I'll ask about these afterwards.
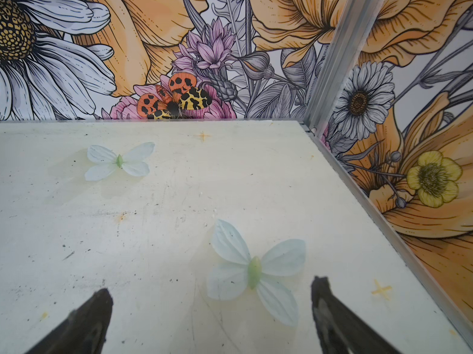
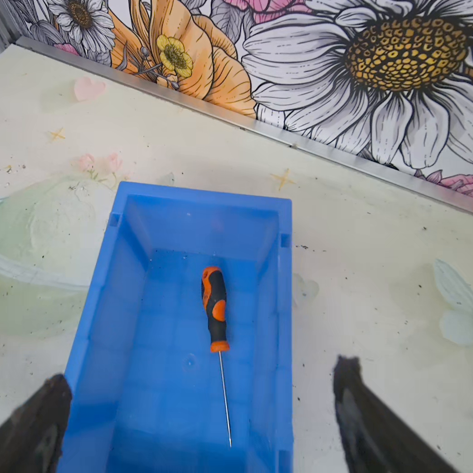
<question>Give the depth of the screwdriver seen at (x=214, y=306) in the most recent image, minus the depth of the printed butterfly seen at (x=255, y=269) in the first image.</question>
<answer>10.5cm</answer>
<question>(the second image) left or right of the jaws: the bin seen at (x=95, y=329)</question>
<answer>left</answer>
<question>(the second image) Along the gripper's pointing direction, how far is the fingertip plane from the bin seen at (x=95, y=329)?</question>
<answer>around 10.3cm</answer>
